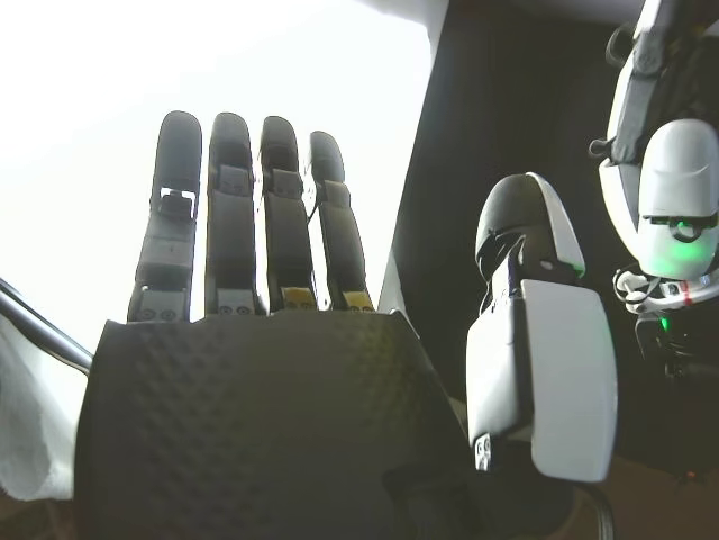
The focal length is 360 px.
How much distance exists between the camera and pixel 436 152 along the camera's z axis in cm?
62.8

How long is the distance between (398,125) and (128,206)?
39.1 cm

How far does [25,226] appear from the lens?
1.096ft

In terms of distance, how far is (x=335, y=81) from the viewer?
462 millimetres

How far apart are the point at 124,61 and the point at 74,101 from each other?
0.059m

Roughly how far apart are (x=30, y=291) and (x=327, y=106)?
0.407m

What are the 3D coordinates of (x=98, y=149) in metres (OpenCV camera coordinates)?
(-0.264, -0.131, 0.342)

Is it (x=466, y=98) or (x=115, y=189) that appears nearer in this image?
(x=115, y=189)

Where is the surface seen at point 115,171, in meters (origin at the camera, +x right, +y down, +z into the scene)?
(-0.259, -0.114, 0.361)

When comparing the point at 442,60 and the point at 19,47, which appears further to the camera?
the point at 442,60

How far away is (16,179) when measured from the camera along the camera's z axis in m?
0.312

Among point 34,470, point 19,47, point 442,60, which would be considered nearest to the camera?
point 19,47

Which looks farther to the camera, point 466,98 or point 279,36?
point 466,98

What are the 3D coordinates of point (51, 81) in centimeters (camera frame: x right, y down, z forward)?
(-27.4, -17.5, 29.6)

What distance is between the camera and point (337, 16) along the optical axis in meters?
0.420

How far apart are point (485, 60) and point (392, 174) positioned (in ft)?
0.739

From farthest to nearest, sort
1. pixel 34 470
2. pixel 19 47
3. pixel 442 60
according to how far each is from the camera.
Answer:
pixel 442 60 > pixel 34 470 > pixel 19 47

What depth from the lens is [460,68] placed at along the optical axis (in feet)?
1.814

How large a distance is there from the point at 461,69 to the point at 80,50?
0.497 metres

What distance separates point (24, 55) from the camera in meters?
0.278

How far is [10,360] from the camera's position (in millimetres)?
360

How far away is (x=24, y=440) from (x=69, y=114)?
352 mm

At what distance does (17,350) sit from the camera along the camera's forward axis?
0.364 meters
